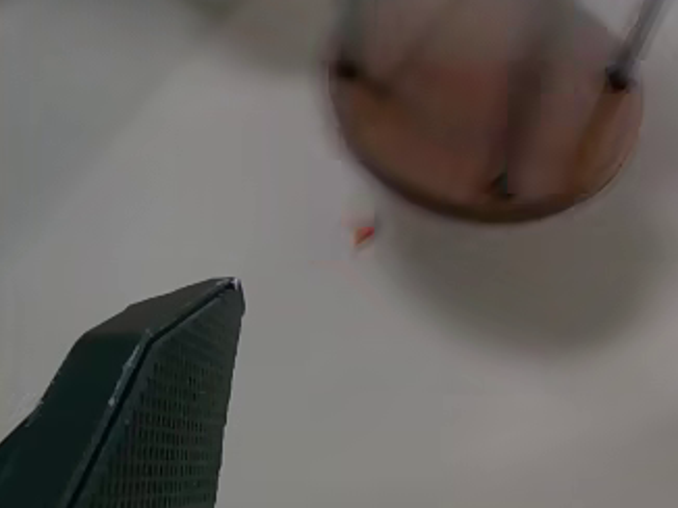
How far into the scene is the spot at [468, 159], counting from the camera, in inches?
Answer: 10.4 in.
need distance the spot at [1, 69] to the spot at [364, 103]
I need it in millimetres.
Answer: 149 mm.
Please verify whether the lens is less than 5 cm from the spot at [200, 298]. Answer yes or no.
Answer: No.
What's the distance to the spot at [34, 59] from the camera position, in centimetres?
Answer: 33.1 cm.
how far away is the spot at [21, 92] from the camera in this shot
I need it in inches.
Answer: 12.8 in.
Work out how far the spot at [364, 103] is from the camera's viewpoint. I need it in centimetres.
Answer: 27.4 cm.
